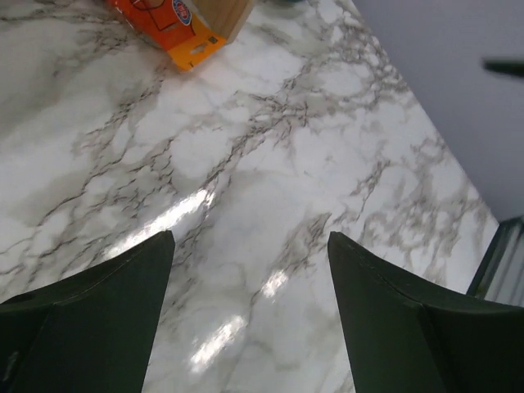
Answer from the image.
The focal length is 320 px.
The gripper needs to line up with the narrow orange pack; what side-to-side move does that take?
Answer:
left by 0.081 m
How far back from the lens is the narrow orange pack?
Answer:
approximately 0.284 m
